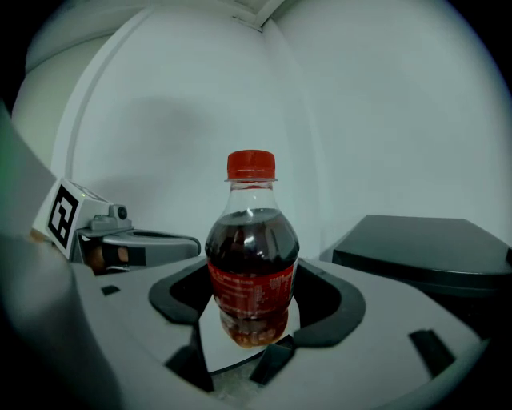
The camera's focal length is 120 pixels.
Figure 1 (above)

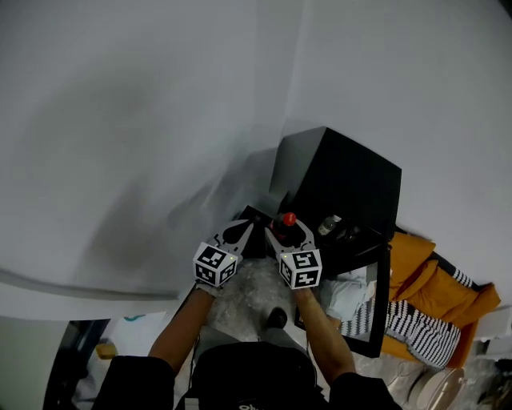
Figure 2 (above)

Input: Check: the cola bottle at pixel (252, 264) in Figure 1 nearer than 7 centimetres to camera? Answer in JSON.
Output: {"result": true}
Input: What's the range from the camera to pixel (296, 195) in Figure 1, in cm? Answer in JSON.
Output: {"result_cm": 56.9}
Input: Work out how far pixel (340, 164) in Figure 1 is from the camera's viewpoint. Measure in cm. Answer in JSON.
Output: {"result_cm": 42.4}
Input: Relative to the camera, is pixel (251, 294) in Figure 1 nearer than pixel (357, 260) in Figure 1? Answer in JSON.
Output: {"result": true}
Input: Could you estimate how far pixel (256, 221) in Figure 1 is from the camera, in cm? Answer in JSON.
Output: {"result_cm": 6.0}
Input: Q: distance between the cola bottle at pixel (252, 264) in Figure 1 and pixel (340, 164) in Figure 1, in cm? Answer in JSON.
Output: {"result_cm": 54.1}
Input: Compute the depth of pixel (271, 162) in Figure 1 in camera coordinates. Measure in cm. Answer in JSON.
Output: {"result_cm": 6.7}
